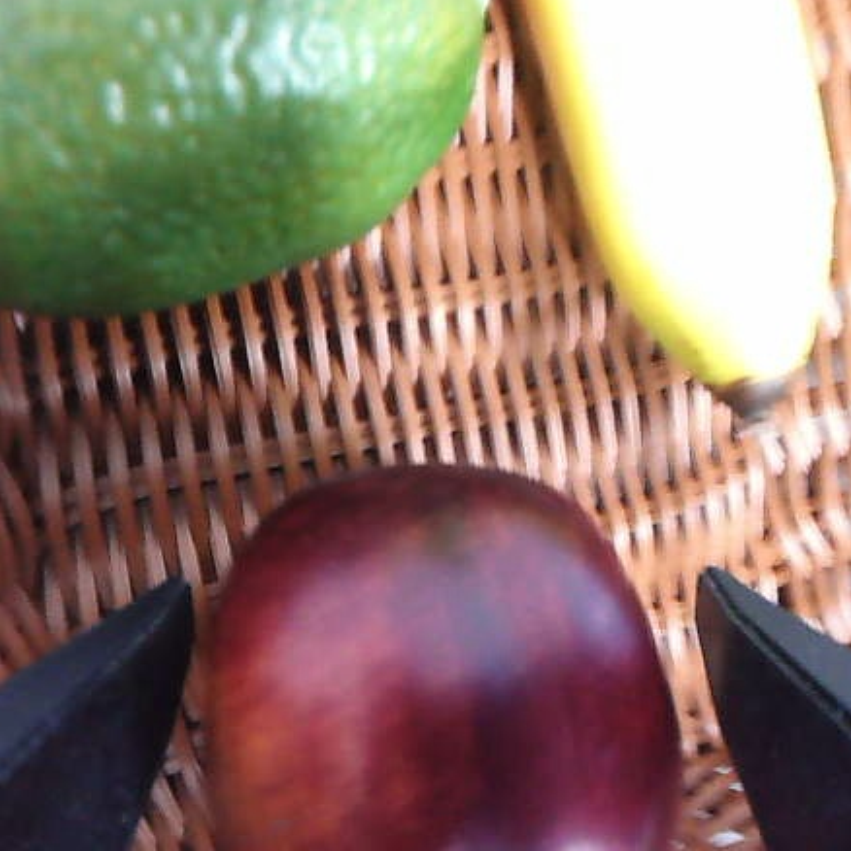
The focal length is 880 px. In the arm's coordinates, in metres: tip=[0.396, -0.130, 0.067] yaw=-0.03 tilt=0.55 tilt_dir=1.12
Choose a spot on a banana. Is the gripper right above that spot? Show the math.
Banana: at (663, 24)
Where the gripper would land: (454, 597)
Error right in the image: about 0.028 m
Error up in the image: about 0.082 m
Image right, in the arm's axes = (cos(yaw), sin(yaw)) = (cos(-0.03), sin(-0.03)) = (1.000, -0.030)
Image up, in the arm's axes = (-sin(yaw), cos(yaw)) = (0.030, 1.000)
Move = error right * image right + error up * image up = 0.028 * (1.000, -0.030) + 0.082 * (0.030, 1.000) = (0.030, 0.081) m
Target = tip + move = (0.396, -0.130) + (0.030, 0.081) = (0.426, -0.049) m
Length of the move = sqrt(0.030^2 + 0.081^2) = 0.086 m
Lined up (within 0.02 m)? 0.086 >= 0.02, so no
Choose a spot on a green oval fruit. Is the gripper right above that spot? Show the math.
Green oval fruit: at (103, 113)
Where the gripper would land: (454, 597)
Error right in the image: about -0.045 m
Error up in the image: about 0.055 m
Image right, in the arm's axes = (cos(yaw), sin(yaw)) = (cos(-0.03), sin(-0.03)) = (1.000, -0.030)
Image up, in the arm's axes = (-sin(yaw), cos(yaw)) = (0.030, 1.000)
Move = error right * image right + error up * image up = -0.045 * (1.000, -0.030) + 0.055 * (0.030, 1.000) = (-0.043, 0.056) m
Target = tip + move = (0.396, -0.130) + (-0.043, 0.056) = (0.353, -0.074) m
Length of the move = sqrt((-0.043)^2 + 0.056^2) = 0.071 m
Lined up (within 0.02 m)? 0.071 >= 0.02, so no
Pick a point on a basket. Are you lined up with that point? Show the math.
Basket: at (20, 471)
Where the gripper would land: (454, 597)
Error right in the image: about -0.063 m
Error up in the image: about 0.018 m
Image right, in the arm's axes = (cos(yaw), sin(yaw)) = (cos(-0.03), sin(-0.03)) = (1.000, -0.030)
Image up, in the arm's axes = (-sin(yaw), cos(yaw)) = (0.030, 1.000)
Move = error right * image right + error up * image up = -0.063 * (1.000, -0.030) + 0.018 * (0.030, 1.000) = (-0.062, 0.020) m
Target = tip + move = (0.396, -0.130) + (-0.062, 0.020) = (0.334, -0.110) m
Length of the move = sqrt((-0.062)^2 + 0.020^2) = 0.065 m
Lined up (within 0.02 m)? 0.065 >= 0.02, so no
